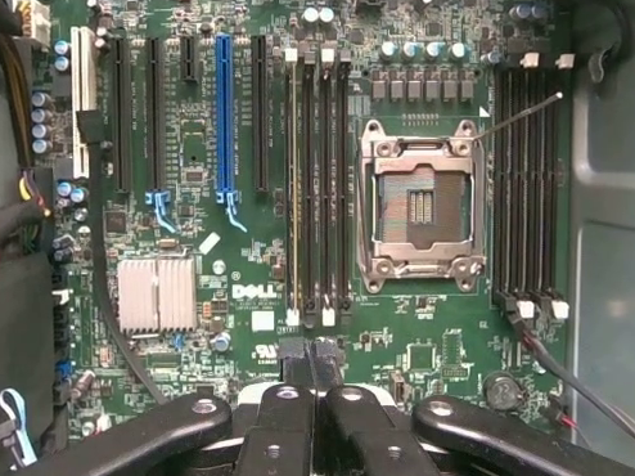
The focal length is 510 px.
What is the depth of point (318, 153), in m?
0.303
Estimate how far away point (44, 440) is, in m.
0.284
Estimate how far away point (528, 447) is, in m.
0.089
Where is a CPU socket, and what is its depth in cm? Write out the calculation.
Location: (420, 188)
Edges: (421, 138), (421, 277)
Apparent size = 277 - 138 = 139 px
Real size ≈ 8.3 cm
Depth = focal length * real size / apparent size = 510 * 8.3 / 139 = 30.5 cm
